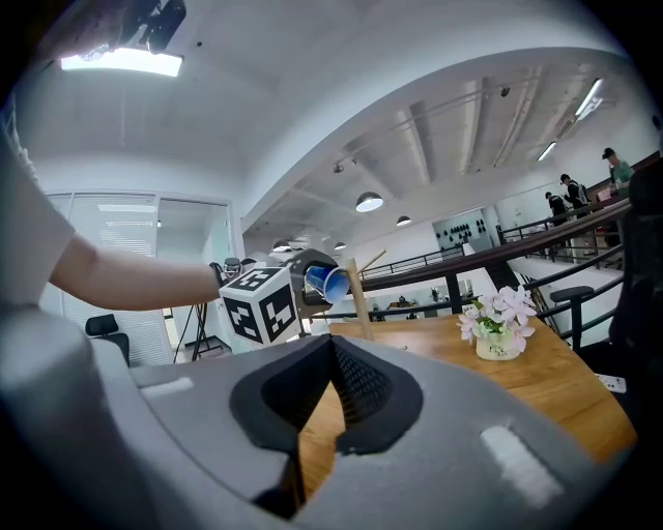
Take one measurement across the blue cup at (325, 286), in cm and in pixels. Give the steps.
Real size: about 6.0 cm
Edge pixels: (325, 300), (327, 267)
Apparent size = sqrt((327 - 325)^2 + (300 - 267)^2) = 33 px
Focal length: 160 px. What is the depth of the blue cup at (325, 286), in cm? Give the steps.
Distance from the camera = focal length * real size / apparent size = 160 * 6.0 / 33 = 29.1 cm
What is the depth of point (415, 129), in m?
2.503
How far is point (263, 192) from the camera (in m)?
1.637
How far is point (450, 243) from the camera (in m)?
6.156
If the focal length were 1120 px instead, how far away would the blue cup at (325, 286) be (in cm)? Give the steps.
Distance from the camera = focal length * real size / apparent size = 1120 * 6.0 / 33 = 203.6 cm
